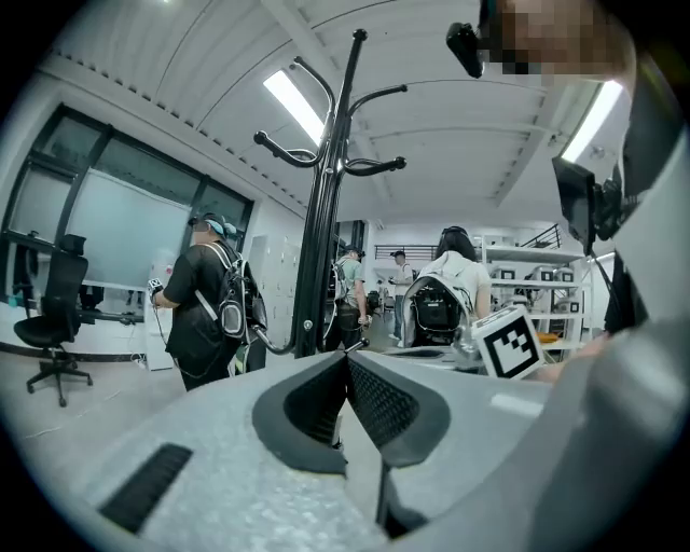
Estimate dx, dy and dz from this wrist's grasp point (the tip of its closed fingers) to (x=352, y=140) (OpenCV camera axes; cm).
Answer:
(10.1, -156.8, 142.5)

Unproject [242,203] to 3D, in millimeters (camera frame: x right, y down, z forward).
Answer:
(-1721, -1243, 2430)

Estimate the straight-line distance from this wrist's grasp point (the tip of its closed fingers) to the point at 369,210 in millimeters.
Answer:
3279

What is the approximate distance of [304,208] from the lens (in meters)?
3.14

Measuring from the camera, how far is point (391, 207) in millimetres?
2864

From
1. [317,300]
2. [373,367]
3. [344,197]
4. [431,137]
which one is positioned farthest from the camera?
[344,197]

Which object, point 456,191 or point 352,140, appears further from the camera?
point 456,191

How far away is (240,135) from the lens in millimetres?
1456

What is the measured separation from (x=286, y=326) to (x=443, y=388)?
9.786 feet

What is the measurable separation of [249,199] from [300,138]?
1.47m

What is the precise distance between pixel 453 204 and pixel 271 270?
3286 millimetres

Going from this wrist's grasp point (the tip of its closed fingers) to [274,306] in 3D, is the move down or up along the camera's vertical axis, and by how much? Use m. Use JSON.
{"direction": "down", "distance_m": 0.445}

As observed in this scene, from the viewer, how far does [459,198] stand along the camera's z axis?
229.4cm

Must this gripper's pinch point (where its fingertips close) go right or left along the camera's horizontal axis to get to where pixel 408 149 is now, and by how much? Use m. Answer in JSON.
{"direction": "right", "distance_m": 0.804}

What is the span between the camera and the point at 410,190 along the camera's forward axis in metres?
2.40

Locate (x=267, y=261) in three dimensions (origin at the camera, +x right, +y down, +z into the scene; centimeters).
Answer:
(-110.1, -20.7, 230.1)

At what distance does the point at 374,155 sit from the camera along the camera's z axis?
72.09 inches

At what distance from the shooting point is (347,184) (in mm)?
2419

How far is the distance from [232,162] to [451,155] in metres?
2.95

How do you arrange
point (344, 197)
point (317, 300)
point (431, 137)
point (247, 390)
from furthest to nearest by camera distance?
point (344, 197) → point (431, 137) → point (317, 300) → point (247, 390)

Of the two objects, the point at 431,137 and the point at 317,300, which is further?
the point at 431,137

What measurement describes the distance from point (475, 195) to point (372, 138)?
1942 mm

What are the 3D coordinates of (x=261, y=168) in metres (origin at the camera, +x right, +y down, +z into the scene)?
(-1.218, -1.613, 2.071)

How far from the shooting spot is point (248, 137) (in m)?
1.51

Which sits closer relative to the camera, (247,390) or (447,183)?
(247,390)

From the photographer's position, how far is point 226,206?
2215 millimetres

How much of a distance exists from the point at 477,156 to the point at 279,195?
3.04 m
